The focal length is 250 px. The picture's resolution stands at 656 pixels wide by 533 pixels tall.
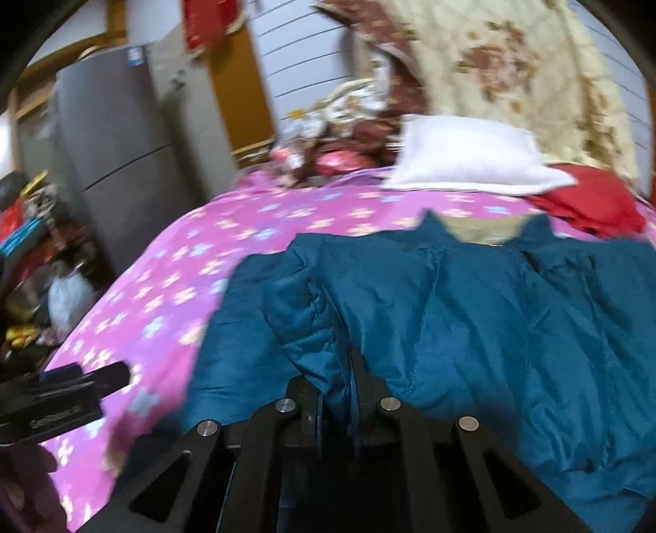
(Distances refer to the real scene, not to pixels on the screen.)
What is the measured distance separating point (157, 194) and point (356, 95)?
101.3 centimetres

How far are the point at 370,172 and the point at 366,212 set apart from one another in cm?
27.6

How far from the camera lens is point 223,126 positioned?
106.0 centimetres

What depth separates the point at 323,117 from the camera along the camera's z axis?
26.95 inches

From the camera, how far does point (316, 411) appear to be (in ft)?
0.252

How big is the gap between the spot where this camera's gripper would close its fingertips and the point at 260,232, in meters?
0.384

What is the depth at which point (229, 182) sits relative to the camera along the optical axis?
4.317 feet

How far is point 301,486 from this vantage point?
81mm

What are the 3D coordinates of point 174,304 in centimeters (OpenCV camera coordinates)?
(-23.6, 2.0, 32.8)

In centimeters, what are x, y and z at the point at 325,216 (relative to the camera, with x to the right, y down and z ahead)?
(-1.0, -13.6, 44.5)

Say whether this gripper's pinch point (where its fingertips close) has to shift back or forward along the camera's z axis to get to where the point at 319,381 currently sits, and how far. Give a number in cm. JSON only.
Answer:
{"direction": "back", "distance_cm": 2.6}

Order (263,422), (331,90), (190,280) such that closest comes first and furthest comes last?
(263,422) → (190,280) → (331,90)

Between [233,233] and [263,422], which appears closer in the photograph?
[263,422]

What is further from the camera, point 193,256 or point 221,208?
point 221,208

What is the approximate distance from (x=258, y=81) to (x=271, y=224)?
91.7cm

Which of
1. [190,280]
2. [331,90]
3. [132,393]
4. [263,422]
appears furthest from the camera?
[331,90]

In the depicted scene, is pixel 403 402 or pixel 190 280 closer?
pixel 403 402

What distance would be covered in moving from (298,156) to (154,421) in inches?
31.32

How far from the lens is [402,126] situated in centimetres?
62.6

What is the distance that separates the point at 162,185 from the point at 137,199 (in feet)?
0.550

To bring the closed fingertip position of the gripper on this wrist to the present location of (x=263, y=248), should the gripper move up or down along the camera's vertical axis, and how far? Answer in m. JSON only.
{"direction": "up", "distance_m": 0.105}

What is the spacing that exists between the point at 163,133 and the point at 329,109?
0.895m

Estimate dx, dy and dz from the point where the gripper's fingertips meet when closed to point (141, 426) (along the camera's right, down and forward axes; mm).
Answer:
(-189, 97, 41)

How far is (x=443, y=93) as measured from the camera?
54.1 centimetres

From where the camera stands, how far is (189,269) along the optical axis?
16.14 inches

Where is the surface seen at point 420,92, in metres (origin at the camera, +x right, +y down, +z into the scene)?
(0.276, -0.615, 0.566)

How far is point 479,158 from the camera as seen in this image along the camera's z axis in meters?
0.416
